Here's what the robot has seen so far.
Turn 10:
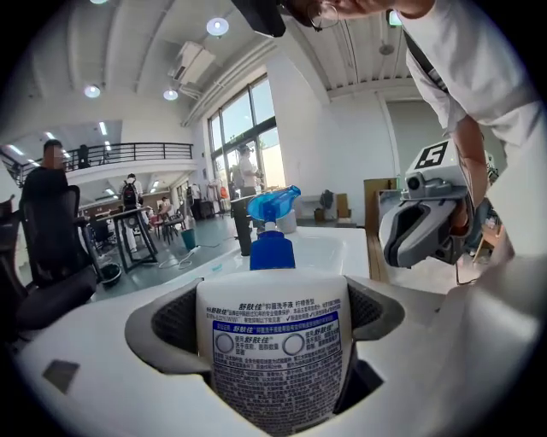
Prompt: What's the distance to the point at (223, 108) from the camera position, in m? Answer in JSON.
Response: {"answer_m": 4.26}

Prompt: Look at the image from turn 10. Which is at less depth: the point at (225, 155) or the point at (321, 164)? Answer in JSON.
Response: {"answer": "point at (321, 164)"}

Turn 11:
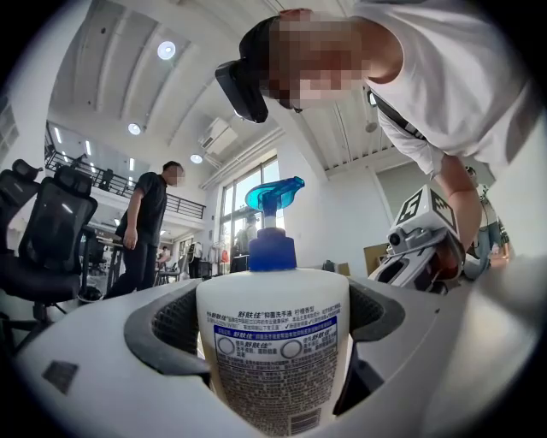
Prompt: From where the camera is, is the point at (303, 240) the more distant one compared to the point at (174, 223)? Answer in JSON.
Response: {"answer": false}

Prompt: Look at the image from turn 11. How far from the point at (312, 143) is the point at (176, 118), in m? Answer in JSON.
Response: {"answer_m": 6.04}

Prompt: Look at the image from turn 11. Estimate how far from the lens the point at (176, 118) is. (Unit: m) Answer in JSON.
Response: {"answer_m": 3.97}

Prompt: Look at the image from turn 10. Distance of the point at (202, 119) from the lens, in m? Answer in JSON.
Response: {"answer_m": 4.55}

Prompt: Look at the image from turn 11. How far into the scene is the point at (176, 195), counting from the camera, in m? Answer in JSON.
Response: {"answer_m": 5.40}

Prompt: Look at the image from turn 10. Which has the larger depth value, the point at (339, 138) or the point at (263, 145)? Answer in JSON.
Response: {"answer": "point at (263, 145)"}

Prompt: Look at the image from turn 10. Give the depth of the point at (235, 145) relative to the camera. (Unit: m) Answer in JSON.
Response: {"answer_m": 4.24}

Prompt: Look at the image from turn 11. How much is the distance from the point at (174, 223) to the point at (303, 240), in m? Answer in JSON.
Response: {"answer_m": 5.56}

